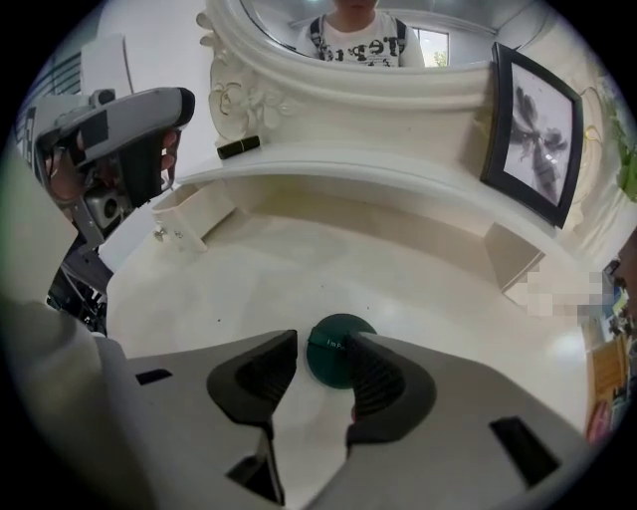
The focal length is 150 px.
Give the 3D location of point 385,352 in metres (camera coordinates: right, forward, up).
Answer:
(0.032, 0.064, -0.048)

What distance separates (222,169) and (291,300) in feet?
0.563

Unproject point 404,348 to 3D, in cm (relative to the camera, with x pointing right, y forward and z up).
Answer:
(4.4, 6.6, -4.9)

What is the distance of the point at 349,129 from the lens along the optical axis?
0.560 ft

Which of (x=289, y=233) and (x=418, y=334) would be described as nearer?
(x=418, y=334)

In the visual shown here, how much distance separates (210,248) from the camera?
0.633 ft

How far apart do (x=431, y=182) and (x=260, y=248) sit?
0.608 ft

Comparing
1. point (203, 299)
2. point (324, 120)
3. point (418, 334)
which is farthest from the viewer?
point (324, 120)

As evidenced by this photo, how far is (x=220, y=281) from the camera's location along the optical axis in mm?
154

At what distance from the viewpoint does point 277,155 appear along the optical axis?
0.144 meters

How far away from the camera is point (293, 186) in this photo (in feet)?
0.896

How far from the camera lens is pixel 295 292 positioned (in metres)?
0.139

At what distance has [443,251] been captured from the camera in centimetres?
15.3

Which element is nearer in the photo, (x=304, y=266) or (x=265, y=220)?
(x=304, y=266)

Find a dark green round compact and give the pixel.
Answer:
(336,362)

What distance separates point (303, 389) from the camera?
0.302ft

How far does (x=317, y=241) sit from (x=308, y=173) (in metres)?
0.082

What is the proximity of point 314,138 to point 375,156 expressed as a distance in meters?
0.135
